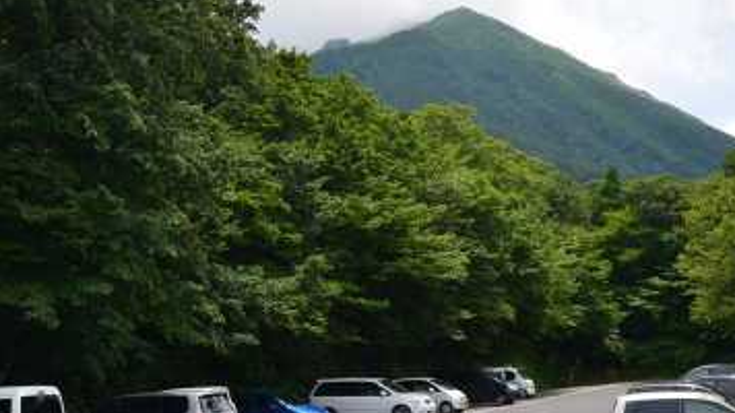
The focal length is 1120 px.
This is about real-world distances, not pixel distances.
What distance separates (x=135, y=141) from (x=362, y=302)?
1855 centimetres

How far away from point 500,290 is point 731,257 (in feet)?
42.5

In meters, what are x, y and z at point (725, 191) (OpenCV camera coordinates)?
(18.95, -0.82, 58.21)

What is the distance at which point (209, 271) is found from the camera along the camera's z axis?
28.9m

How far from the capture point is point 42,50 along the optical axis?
973 inches

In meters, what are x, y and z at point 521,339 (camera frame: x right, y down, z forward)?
(9.73, 8.43, 70.15)

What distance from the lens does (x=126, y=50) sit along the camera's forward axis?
25.1 m

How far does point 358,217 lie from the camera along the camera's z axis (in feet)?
143

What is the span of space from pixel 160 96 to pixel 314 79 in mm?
24208

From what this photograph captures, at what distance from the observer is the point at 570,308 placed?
7038cm

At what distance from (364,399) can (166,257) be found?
628 inches

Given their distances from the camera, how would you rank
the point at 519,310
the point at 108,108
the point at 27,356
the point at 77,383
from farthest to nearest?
the point at 519,310
the point at 77,383
the point at 27,356
the point at 108,108

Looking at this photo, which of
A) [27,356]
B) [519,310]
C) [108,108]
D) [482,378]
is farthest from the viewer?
[519,310]

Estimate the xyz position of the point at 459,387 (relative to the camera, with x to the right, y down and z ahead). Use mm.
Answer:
(4392, 8634, 53093)

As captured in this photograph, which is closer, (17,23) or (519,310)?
(17,23)

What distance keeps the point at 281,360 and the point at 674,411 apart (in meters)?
25.5

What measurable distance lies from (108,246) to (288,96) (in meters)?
20.1

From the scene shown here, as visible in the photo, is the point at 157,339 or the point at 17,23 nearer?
the point at 17,23

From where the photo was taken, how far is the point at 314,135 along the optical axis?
44535 mm

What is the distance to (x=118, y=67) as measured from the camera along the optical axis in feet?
82.0

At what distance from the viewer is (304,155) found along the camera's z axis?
40744 millimetres

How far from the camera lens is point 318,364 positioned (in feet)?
151
